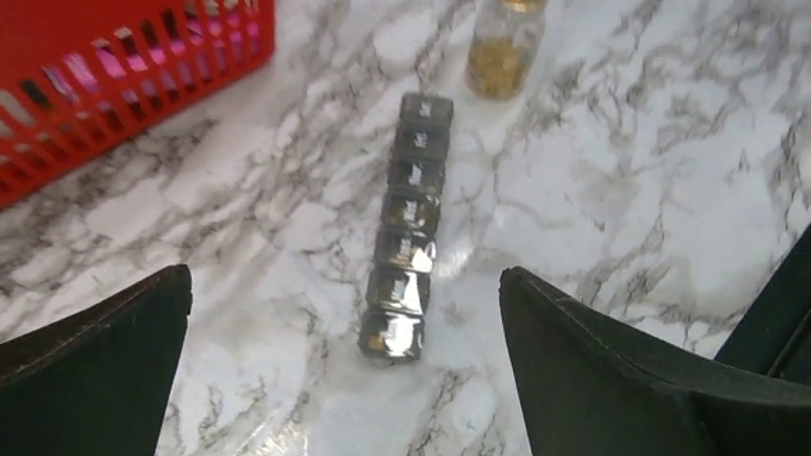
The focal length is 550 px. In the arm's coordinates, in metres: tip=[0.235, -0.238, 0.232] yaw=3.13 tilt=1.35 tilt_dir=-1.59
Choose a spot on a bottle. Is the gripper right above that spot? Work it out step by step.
Bottle: pixel (508, 34)
Spot straight below the gripper: (355, 399)
Gap right in the picture ≈ 0.107 m
Gap up in the picture ≈ 0.234 m
Picture right, in the arm's axes = (cos(yaw), sin(yaw)) = (cos(3.13), sin(3.13)) = (-1.000, 0.012)
Picture up, in the arm's axes = (-sin(yaw), cos(yaw)) = (-0.012, -1.000)
Move = gap right × picture right + gap up × picture up = 0.107 × (-1.000, 0.012) + 0.234 × (-0.012, -1.000) = (-0.110, -0.233) m
Target = tip + move = (0.235, -0.238) + (-0.110, -0.233) = (0.125, -0.471) m
Length of the move = √((-0.110)² + (-0.233)²) = 0.258 m
Lined up (within 0.02 m)? 0.258 ≥ 0.02, so no
